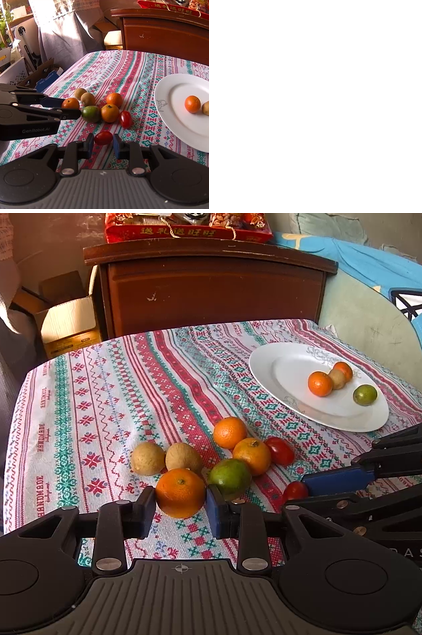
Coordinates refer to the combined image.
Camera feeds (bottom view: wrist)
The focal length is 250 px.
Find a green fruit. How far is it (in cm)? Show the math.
Pixel: (231, 478)
Edges: (217, 463), (246, 492)
Size in the image = √((246 − 217)² + (492 − 463)²) = 41 px
True size ≈ 2.9 cm
Distance = focal length × true size / size in the image = 250 × 2.9 / 41 = 17.7 cm
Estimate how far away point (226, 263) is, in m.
0.336
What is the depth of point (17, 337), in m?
0.376
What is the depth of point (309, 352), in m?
0.347
